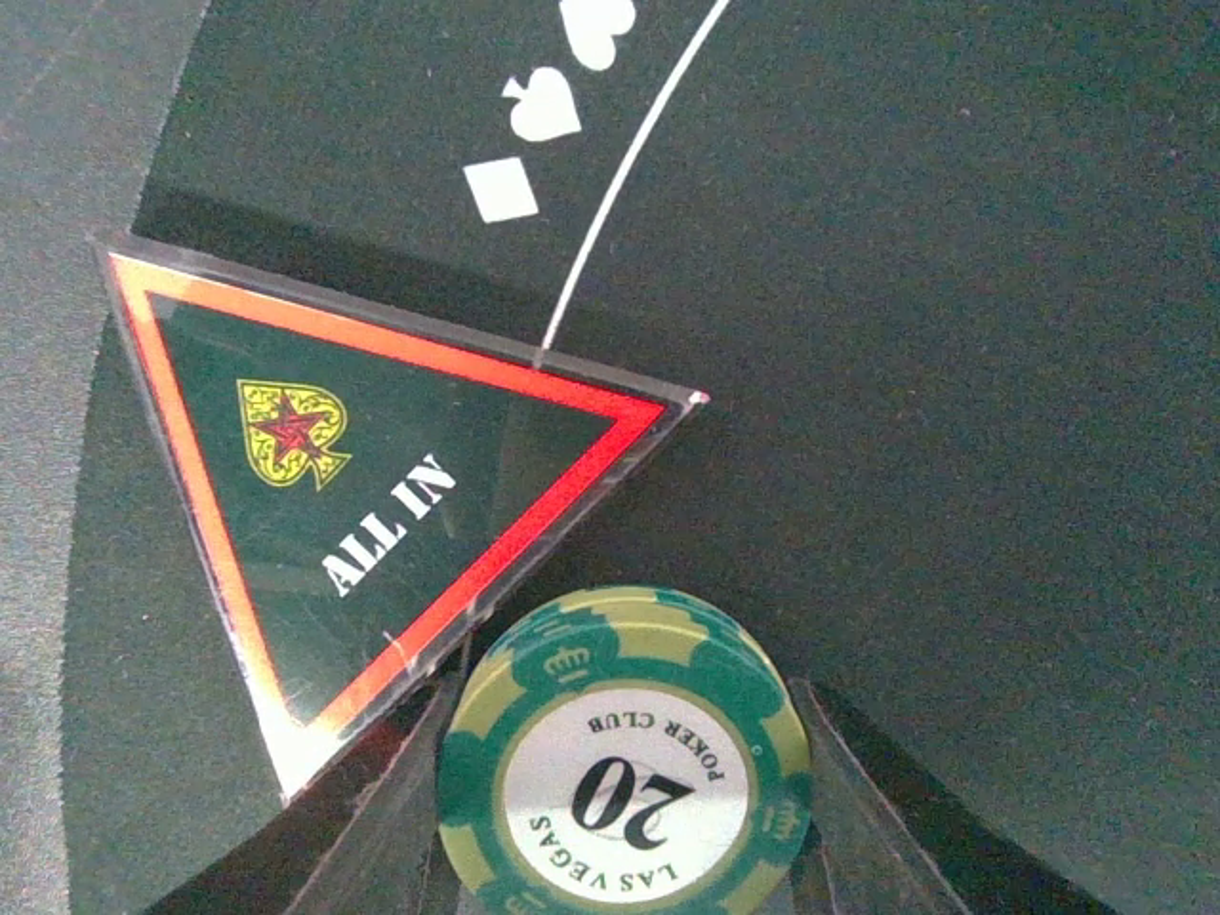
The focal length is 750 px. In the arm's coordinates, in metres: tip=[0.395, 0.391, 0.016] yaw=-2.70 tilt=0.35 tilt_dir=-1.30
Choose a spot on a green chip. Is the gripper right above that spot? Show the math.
Green chip: pixel (624, 753)
Going straight down, the gripper lands at: (623, 719)
Error right in the picture ≈ -0.001 m
Error up in the picture ≈ 0.004 m
Picture right, in the arm's axes = (cos(yaw), sin(yaw)) = (cos(-2.70), sin(-2.70)) = (-0.904, -0.427)
Picture up, in the arm's axes = (-sin(yaw), cos(yaw)) = (0.427, -0.904)
Move = error right × picture right + error up × picture up = -0.001 × (-0.904, -0.427) + 0.004 × (0.427, -0.904) = (0.003, -0.003) m
Goal = tip + move = (0.395, 0.391) + (0.003, -0.003) = (0.398, 0.388) m
Distance to move = √(0.003² + (-0.003)²) = 0.004 m
Lined up (within 0.02 m)? 0.004 < 0.02, so yes
